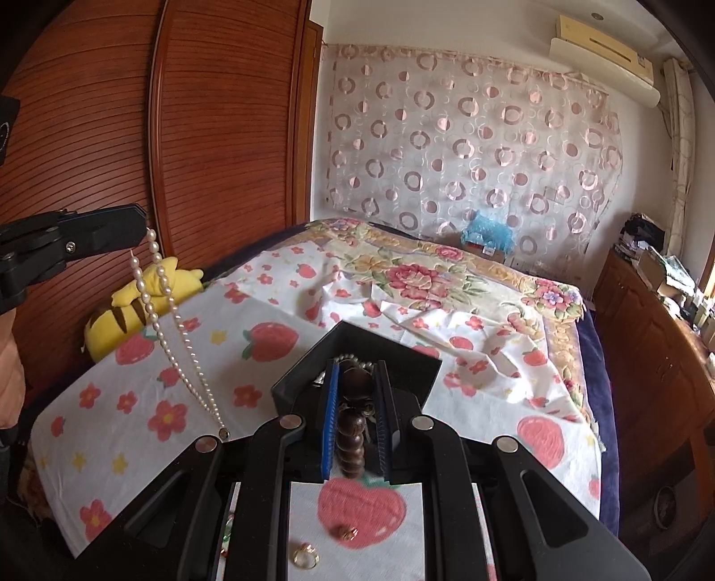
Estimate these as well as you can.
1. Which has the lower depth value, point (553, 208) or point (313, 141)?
point (553, 208)
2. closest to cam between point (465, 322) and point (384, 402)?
point (384, 402)
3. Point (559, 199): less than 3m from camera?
yes
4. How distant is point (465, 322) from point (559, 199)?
approx. 1.393m
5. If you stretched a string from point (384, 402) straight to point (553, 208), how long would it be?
approx. 2.049m
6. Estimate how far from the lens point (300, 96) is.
approx. 1.037m
